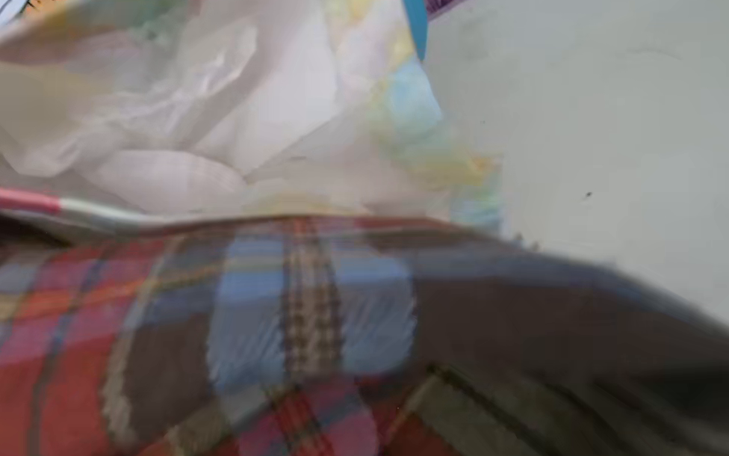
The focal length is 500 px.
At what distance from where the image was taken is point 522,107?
30.4cm

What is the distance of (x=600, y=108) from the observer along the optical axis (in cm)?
29.0

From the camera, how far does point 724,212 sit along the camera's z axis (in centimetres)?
24.7

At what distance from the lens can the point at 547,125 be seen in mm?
293

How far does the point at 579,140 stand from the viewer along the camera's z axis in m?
0.28

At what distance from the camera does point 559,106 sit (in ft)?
0.98

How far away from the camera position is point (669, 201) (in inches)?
10.06

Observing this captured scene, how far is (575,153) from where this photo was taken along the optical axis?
0.918 ft

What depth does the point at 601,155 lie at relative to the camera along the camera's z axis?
276mm
